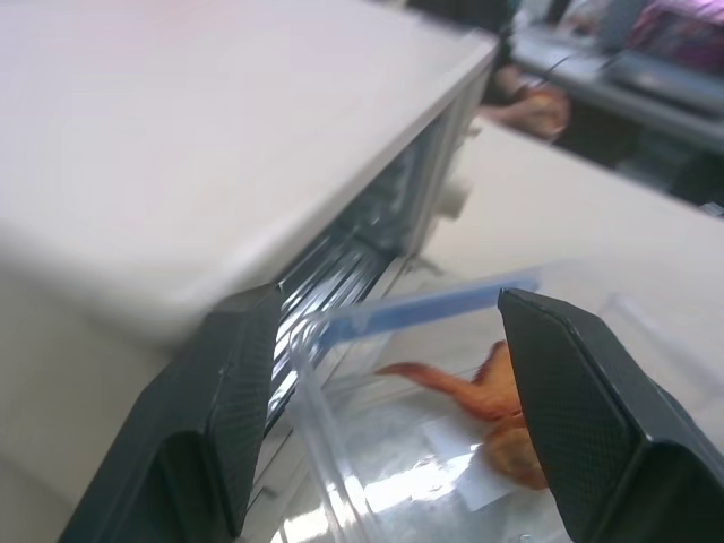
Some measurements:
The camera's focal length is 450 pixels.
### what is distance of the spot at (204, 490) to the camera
2.5 in

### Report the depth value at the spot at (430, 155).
11.9 in

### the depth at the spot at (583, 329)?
2.9 in

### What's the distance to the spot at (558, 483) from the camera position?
2.9 in

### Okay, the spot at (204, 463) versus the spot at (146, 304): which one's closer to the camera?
the spot at (204, 463)

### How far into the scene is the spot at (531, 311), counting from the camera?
3.4 in

